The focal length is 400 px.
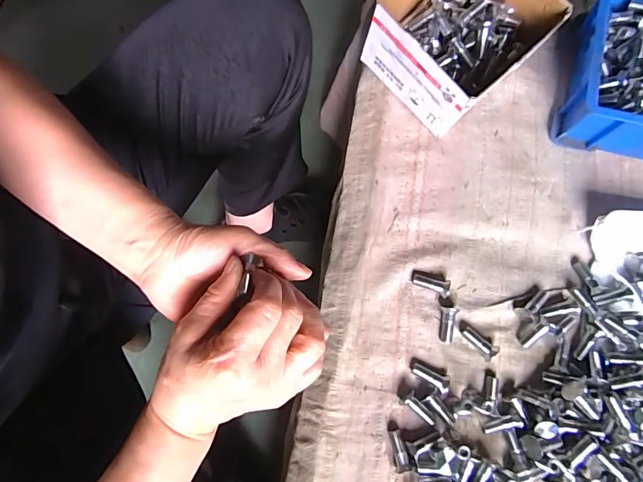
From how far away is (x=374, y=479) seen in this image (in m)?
0.37

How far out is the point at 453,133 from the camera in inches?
17.70

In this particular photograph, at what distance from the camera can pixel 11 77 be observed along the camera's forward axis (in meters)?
0.26

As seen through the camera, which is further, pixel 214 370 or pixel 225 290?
pixel 225 290

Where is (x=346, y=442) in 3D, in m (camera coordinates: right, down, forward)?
(0.023, 0.189, 0.378)

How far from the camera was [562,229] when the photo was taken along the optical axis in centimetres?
44.1

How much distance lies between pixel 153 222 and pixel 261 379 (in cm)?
12.8

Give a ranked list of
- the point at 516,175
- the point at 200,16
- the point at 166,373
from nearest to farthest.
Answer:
the point at 166,373
the point at 200,16
the point at 516,175

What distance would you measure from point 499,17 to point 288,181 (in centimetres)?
30.9

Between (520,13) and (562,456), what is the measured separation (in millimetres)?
439

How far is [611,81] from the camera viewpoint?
0.43 m

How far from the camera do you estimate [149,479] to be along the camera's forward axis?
23.7 centimetres

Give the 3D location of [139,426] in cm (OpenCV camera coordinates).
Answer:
(-11.5, 11.7, 24.8)

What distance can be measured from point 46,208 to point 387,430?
341mm

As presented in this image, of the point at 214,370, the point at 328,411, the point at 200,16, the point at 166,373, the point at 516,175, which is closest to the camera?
the point at 214,370

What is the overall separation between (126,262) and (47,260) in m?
0.10

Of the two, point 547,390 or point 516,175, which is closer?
point 547,390

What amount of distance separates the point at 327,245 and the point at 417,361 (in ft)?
0.52

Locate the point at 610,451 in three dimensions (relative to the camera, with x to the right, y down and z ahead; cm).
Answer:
(25.4, 18.6, 36.7)

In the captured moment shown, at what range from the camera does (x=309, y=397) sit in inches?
15.87

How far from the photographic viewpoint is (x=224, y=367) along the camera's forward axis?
0.22m

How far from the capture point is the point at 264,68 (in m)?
0.36

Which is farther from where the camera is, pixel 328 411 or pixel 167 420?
pixel 328 411
